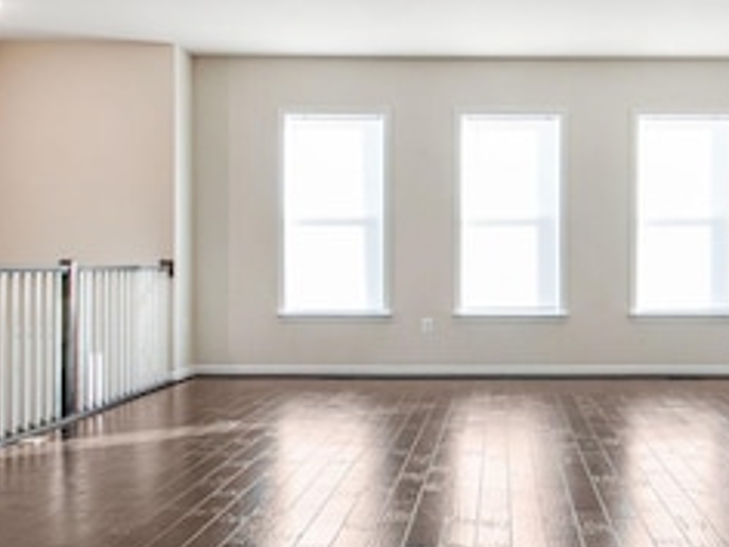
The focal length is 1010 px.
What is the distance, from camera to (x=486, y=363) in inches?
344

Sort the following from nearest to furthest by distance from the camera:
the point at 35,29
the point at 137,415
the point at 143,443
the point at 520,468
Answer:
1. the point at 520,468
2. the point at 143,443
3. the point at 137,415
4. the point at 35,29

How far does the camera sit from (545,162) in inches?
343

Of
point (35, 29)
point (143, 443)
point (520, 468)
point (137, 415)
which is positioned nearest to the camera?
point (520, 468)

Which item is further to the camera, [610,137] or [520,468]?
[610,137]

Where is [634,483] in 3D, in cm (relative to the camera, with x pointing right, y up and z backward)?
(121, -93, -433)

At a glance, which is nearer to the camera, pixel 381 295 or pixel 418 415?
pixel 418 415

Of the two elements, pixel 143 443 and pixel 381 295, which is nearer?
pixel 143 443

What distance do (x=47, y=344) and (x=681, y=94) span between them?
5494 mm

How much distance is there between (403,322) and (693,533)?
17.8 ft

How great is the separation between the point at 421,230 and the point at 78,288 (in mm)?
3121

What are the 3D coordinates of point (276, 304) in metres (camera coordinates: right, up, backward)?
(-0.72, -0.27, -8.96)

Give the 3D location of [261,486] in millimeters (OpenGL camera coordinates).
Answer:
(-428, -932, -4489)

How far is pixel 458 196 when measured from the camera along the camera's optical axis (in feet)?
28.7

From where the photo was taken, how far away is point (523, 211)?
8.72 m

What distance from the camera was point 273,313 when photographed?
29.4ft

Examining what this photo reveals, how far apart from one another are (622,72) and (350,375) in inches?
139

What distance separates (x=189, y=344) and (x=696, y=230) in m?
4.53

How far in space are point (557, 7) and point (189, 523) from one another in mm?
4539

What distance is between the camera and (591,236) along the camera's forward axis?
28.3 ft

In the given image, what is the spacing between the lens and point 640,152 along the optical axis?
858 centimetres

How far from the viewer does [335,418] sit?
21.2ft

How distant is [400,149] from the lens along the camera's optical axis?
28.8 feet
